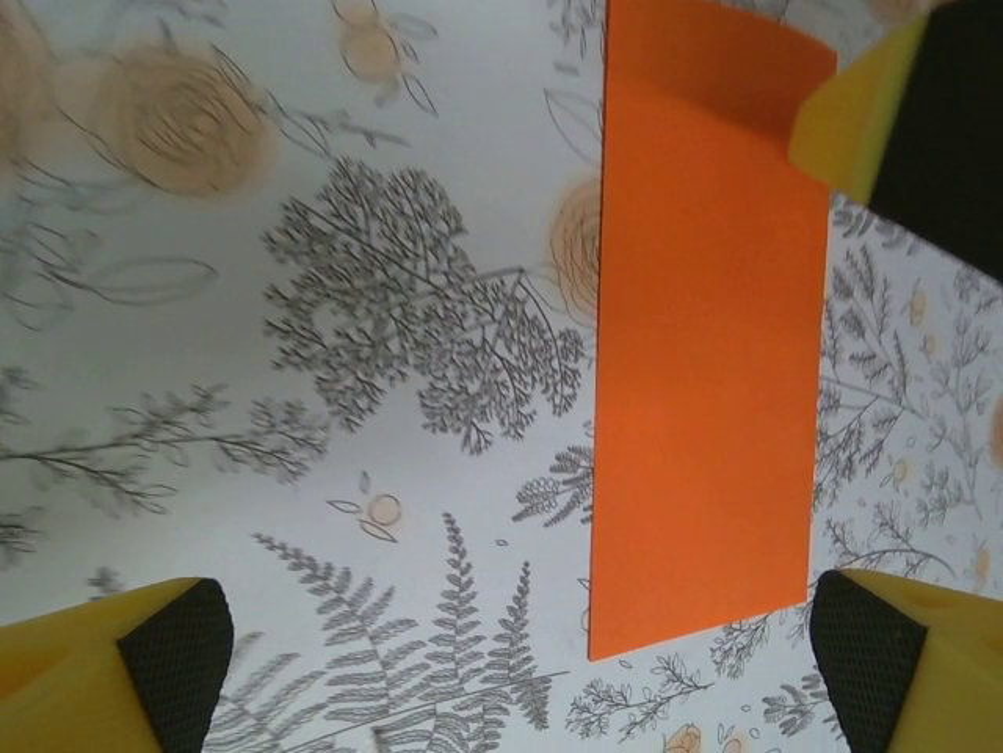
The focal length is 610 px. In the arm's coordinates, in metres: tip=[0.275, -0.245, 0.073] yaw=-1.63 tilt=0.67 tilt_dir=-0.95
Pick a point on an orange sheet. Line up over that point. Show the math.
Orange sheet: pixel (712, 283)
Spot straight below the gripper: (389, 515)
Offset right in the image ≈ 0.104 m
Offset up in the image ≈ 0.057 m
Image right, in the arm's axes = (cos(yaw), sin(yaw)) = (cos(-1.63), sin(-1.63)) = (-0.059, -0.998)
Image up, in the arm's axes = (-sin(yaw), cos(yaw)) = (0.998, -0.059)
Move = offset right × image right + offset up × image up = 0.104 × (-0.059, -0.998) + 0.057 × (0.998, -0.059) = (0.051, -0.107) m
Goal = tip + move = (0.275, -0.245) + (0.051, -0.107) = (0.326, -0.352) m
Distance to move = √(0.051² + (-0.107)²) = 0.119 m
Lined up to begin with (within 0.02 m)? 0.119 ≥ 0.02, so no
